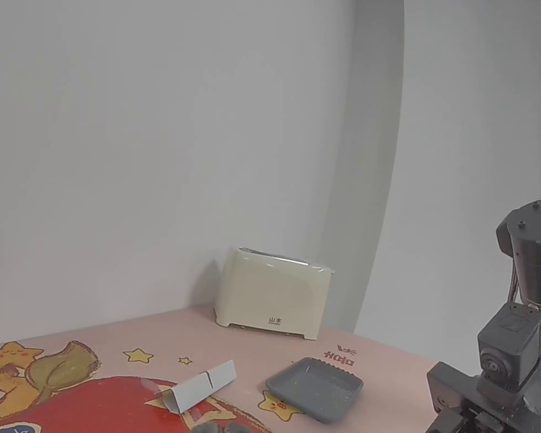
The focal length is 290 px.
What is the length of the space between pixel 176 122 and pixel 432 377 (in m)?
0.539

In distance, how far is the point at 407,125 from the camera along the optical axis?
1.442 metres

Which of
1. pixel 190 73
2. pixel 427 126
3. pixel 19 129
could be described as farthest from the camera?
pixel 427 126

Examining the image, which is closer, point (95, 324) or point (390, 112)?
point (95, 324)

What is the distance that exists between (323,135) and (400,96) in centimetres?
56.3

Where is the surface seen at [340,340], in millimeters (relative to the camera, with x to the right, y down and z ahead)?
(176, 289, 655)

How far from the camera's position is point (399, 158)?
1437 millimetres

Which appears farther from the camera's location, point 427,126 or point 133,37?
point 427,126

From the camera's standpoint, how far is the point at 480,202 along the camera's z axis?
4.126 ft

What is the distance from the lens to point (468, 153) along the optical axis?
4.285ft

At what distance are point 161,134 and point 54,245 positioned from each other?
0.873 ft

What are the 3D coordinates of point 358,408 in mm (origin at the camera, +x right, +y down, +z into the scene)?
(134, 260, 349)

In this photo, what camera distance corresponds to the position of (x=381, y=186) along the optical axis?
1.501 metres

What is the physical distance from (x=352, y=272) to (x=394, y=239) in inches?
10.86

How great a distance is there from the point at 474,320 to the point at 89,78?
1614mm

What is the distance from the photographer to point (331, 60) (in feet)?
4.352

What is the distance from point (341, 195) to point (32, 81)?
1475 mm

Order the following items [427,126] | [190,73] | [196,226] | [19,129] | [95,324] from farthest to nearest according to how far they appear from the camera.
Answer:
[427,126], [196,226], [190,73], [95,324], [19,129]

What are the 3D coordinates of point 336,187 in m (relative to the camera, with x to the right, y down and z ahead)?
(0.358, -0.162, 1.612)

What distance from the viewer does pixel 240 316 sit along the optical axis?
57.6cm

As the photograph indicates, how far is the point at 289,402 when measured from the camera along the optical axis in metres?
0.322

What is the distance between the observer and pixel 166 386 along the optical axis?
28.9 cm

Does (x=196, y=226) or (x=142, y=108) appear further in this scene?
(x=196, y=226)
